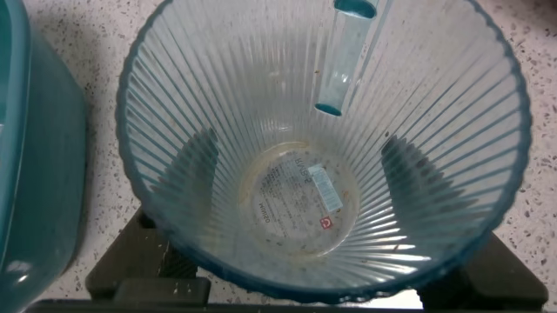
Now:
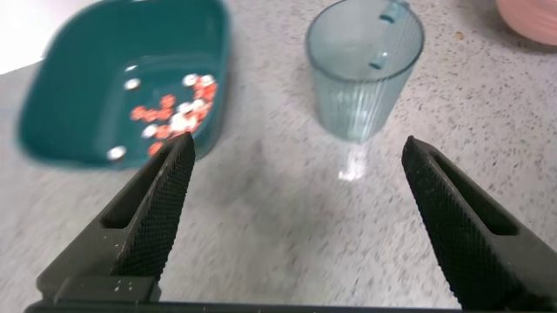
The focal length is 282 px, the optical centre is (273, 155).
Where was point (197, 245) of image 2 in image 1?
out of view
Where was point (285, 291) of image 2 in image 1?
out of view
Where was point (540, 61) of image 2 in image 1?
out of view
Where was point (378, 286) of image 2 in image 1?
out of view
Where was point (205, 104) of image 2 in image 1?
hidden
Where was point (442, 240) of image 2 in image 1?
on the gripper
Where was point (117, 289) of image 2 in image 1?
on the gripper
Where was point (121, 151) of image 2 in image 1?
out of view
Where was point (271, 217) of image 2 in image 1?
out of view
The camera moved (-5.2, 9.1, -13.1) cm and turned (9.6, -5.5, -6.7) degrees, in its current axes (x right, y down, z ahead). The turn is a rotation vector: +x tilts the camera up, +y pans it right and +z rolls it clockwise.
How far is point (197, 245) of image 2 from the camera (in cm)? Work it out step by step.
Same point in image 1: out of view, so can't triangulate
Depth by eye ≈ 27.4 cm
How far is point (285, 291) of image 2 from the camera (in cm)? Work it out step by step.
Same point in image 1: out of view, so can't triangulate
Depth by eye ≈ 24.4 cm
